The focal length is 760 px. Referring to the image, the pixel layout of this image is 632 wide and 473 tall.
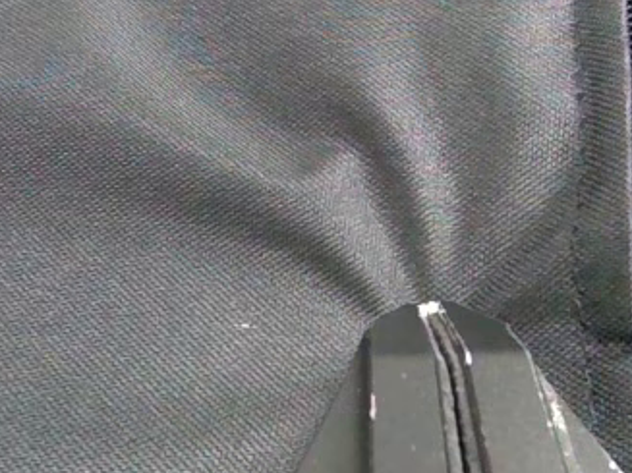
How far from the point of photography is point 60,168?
0.379 feet

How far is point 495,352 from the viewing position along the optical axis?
75 millimetres

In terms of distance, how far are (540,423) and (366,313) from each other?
3.8 cm

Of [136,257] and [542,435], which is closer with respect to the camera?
[542,435]

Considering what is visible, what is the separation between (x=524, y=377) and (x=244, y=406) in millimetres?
37

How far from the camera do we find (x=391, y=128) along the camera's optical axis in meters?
0.117

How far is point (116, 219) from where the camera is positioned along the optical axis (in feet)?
0.368

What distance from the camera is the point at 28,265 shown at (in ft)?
0.357

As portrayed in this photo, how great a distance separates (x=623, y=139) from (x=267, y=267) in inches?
2.05

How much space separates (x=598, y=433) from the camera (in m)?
0.084

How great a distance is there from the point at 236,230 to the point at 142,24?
0.047 m

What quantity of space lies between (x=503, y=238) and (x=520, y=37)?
0.118 ft

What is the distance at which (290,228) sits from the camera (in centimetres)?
10.9

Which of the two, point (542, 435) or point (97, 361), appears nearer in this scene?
point (542, 435)

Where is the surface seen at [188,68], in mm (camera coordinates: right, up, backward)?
(-21, 28, -128)

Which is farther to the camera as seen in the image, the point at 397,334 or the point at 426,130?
the point at 426,130

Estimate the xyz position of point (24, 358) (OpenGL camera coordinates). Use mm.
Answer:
(-37, -16, -99)

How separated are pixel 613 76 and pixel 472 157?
0.077 feet

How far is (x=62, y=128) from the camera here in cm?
11.7

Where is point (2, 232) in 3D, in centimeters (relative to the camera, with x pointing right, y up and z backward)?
(-4.5, 0.1, -11.2)

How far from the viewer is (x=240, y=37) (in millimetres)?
130
